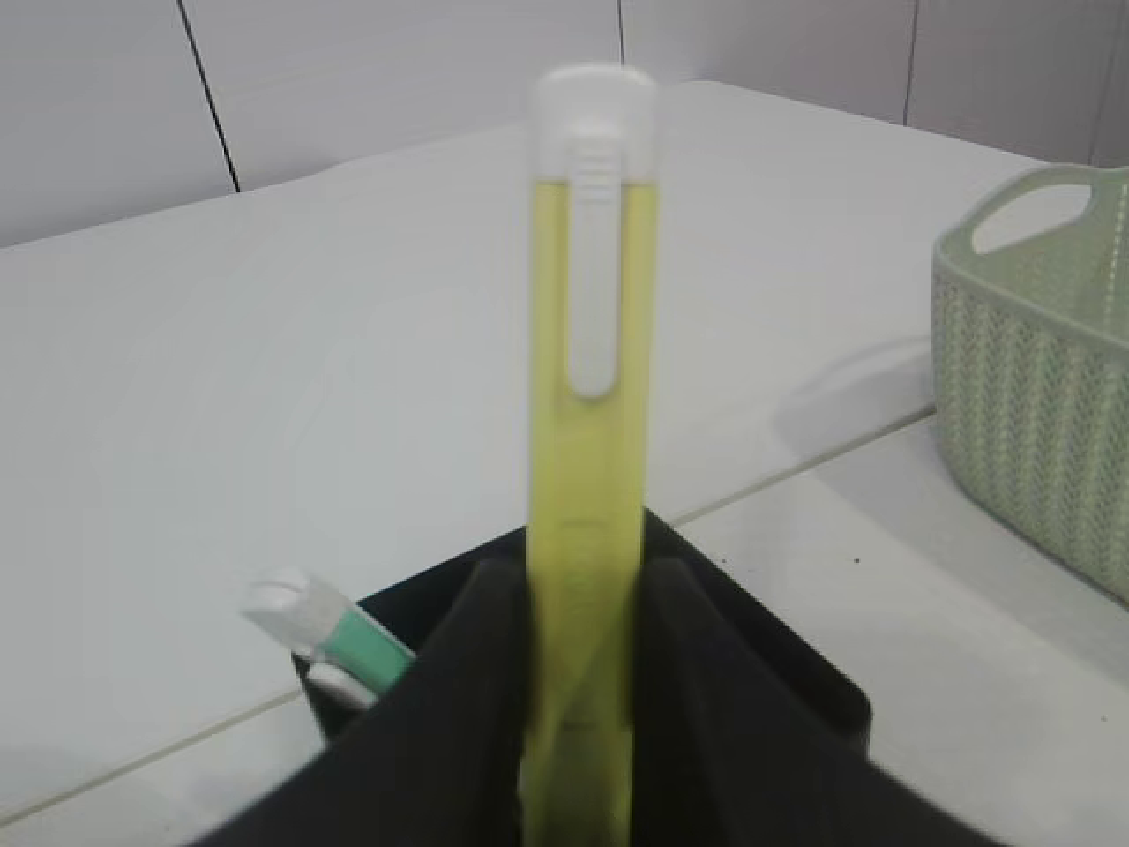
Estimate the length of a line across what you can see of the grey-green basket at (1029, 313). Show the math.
Actual size ≈ 13.4 cm
Edges: (1031, 173), (1031, 539)
Size in pixels = 539 - 173 = 366 px
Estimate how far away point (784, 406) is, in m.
0.39
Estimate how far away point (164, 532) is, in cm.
35.9
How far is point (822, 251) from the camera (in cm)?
53.1
